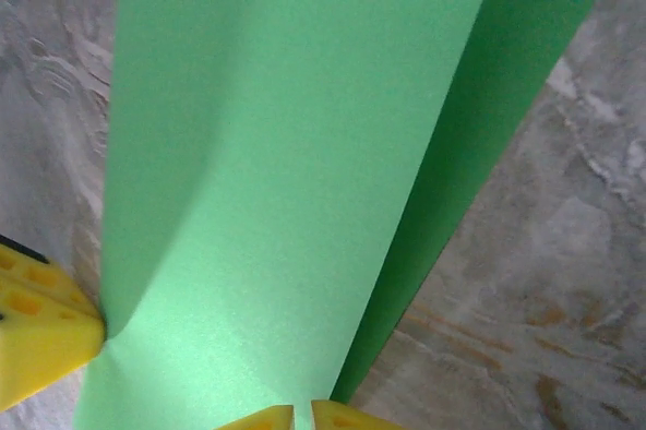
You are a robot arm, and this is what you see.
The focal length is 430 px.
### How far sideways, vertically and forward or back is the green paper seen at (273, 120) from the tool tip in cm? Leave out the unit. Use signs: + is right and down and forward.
(-0.6, -6.1, 2.4)

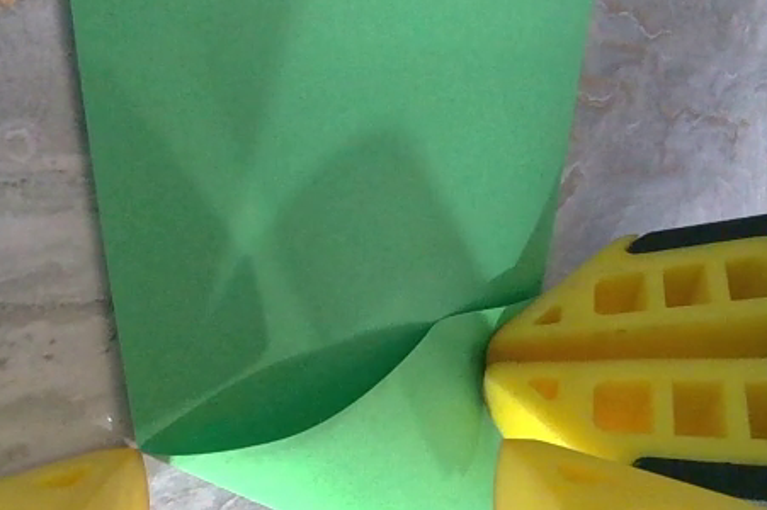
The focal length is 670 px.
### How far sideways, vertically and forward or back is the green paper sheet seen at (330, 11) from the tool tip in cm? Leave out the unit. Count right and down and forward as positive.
(0.2, -5.9, 3.1)

